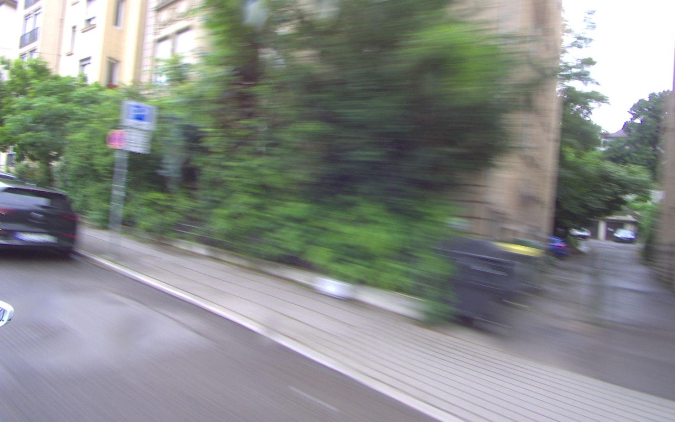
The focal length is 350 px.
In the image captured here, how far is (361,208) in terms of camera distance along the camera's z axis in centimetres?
665

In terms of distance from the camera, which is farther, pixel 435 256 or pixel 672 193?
pixel 672 193

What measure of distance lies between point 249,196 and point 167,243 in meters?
3.41

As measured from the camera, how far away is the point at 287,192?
7.83 m

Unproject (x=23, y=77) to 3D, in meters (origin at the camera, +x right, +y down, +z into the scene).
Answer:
(-14.77, -6.43, 16.20)

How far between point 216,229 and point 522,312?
7.61 meters

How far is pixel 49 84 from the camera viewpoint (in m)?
14.3

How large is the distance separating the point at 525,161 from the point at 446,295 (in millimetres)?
9600

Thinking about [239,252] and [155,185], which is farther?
[155,185]

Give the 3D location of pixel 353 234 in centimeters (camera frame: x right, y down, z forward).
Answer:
(26, 24, 621)

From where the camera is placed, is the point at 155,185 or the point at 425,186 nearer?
the point at 425,186

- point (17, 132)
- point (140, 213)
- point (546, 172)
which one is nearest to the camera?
point (140, 213)

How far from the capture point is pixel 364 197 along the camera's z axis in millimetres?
6497

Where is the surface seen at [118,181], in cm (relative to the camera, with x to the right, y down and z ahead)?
(-834, -140, 1312)

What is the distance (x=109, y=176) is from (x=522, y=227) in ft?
53.7

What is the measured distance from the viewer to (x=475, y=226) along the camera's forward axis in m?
8.55

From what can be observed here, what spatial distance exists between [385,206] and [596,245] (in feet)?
128

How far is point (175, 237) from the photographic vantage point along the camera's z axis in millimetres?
10039

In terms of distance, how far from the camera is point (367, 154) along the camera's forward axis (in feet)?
17.4

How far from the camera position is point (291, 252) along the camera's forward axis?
7522 mm

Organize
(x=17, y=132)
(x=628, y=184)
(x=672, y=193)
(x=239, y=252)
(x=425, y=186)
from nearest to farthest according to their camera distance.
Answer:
(x=425, y=186) < (x=239, y=252) < (x=17, y=132) < (x=672, y=193) < (x=628, y=184)

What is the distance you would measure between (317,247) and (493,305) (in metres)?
3.41

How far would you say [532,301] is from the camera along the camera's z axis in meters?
8.83
